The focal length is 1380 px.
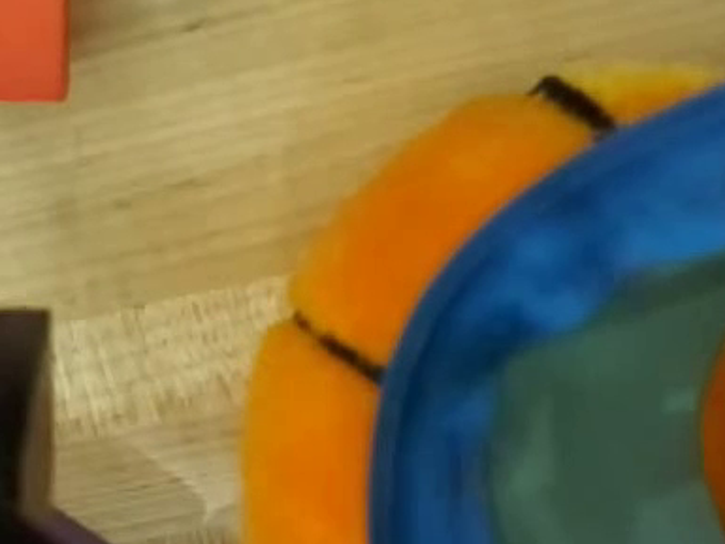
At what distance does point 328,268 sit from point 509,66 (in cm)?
5.9

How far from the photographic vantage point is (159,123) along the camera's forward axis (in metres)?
0.266

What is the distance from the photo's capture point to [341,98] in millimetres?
266

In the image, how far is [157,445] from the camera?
0.289m

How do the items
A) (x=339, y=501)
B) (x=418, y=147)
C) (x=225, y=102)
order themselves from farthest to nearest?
(x=225, y=102) → (x=418, y=147) → (x=339, y=501)

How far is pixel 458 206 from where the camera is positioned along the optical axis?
22.4 cm

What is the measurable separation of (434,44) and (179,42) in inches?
1.90

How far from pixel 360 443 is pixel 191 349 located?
7.8cm

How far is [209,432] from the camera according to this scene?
289 mm

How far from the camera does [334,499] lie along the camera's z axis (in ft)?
0.699

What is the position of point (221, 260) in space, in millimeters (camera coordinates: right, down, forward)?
(-29, -2, 276)

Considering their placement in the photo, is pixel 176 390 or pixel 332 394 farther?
pixel 176 390

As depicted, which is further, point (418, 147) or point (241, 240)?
point (241, 240)

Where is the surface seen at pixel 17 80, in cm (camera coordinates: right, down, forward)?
(-5.8, -3.2, 22.6)

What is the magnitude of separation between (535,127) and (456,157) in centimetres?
1.4

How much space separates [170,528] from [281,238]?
2.75 inches

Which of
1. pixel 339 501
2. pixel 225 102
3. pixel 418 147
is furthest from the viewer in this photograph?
pixel 225 102

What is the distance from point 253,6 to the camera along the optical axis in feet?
0.850

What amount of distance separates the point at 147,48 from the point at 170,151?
21mm

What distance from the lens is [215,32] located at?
0.260m

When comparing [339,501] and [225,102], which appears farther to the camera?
[225,102]

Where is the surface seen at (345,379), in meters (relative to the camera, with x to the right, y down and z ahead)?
(-0.003, 0.017, 0.221)

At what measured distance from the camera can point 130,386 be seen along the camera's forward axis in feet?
0.934
